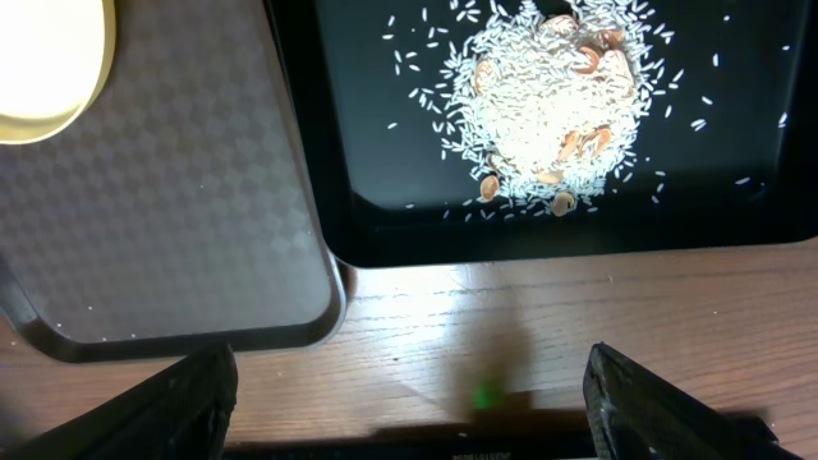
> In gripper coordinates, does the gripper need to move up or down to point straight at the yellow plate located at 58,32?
up
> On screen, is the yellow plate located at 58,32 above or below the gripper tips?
above
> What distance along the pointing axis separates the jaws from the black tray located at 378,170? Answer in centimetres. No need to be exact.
18 centimetres
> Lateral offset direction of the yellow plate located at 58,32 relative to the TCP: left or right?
left
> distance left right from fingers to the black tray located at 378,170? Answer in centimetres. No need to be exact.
left 2 centimetres
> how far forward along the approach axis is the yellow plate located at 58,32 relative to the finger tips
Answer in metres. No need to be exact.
0.21 metres
